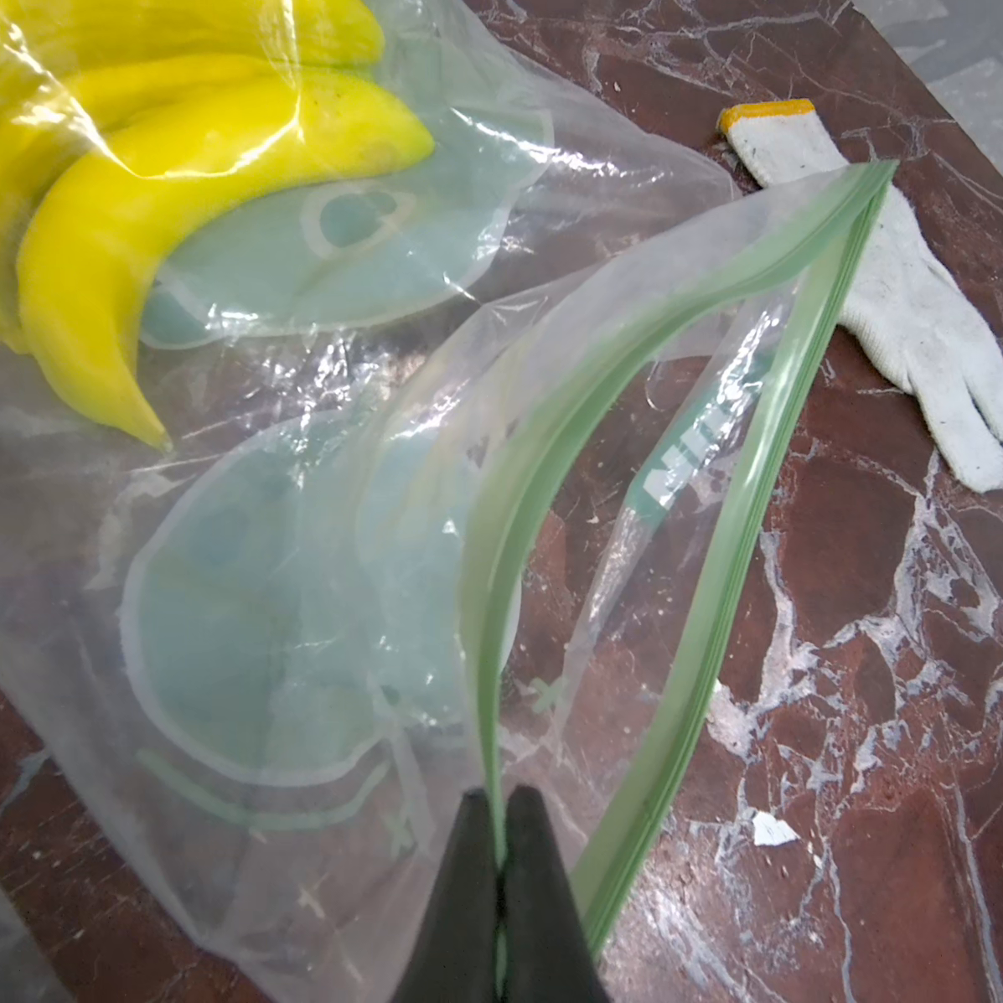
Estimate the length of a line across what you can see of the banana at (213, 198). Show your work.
Actual size ≈ 12.6 cm
Opposite edges: (49, 382), (329, 70)
Size in the image = √((329 − 49)² + (382 − 70)²) = 419 px
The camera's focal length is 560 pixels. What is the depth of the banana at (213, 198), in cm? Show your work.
Distance from the camera = focal length × actual size / size in the image = 560 × 12.6 / 419 = 16.8 cm
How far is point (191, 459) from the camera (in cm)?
16.6
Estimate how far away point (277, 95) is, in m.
0.175
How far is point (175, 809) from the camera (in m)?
0.140
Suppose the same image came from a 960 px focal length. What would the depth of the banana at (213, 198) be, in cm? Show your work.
Distance from the camera = focal length × actual size / size in the image = 960 × 12.6 / 419 = 28.9 cm
